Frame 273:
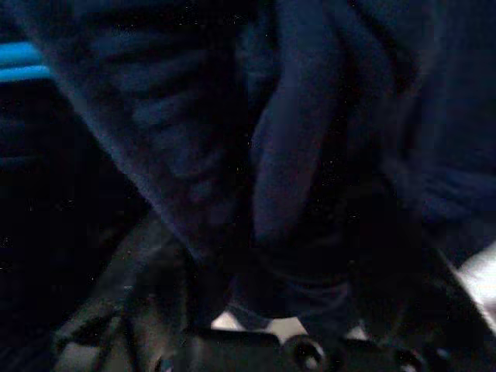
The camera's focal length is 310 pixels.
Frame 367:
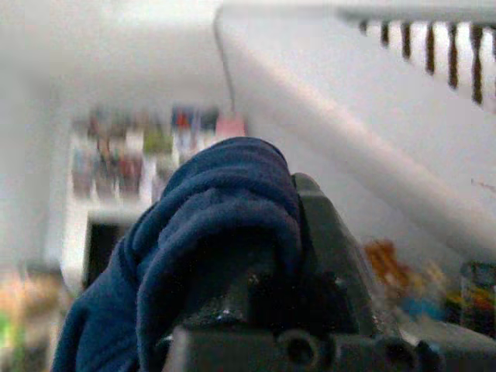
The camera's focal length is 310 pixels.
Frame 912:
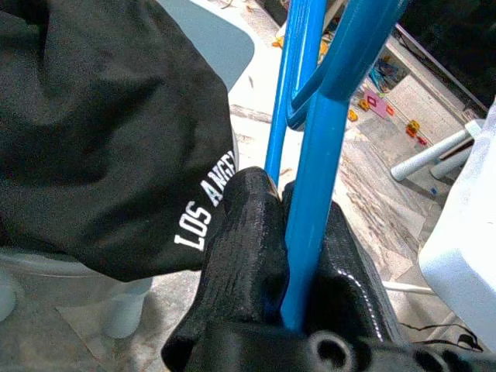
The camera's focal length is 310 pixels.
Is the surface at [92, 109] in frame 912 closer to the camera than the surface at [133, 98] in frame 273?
No.
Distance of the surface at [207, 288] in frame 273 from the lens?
Roughly 73 millimetres.
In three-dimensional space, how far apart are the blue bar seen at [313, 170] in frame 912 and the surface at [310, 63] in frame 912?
Roughly 68 millimetres.
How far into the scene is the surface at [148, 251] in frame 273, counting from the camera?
Roughly 64 millimetres.
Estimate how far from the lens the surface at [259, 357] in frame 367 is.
Roughly 61 millimetres.
